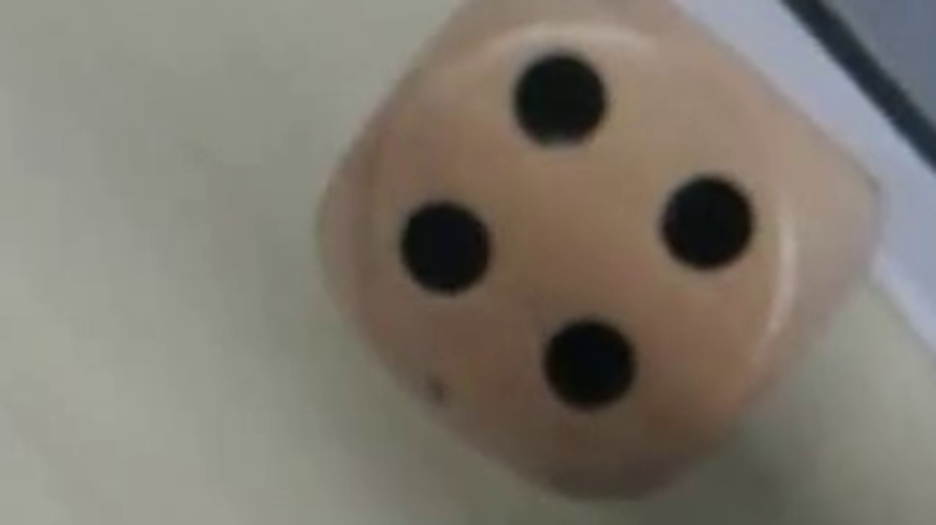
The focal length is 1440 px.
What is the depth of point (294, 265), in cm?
12.0
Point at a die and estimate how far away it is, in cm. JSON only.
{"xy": [588, 233], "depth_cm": 8.9}
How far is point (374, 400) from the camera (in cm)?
12.2
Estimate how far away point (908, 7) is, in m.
0.111
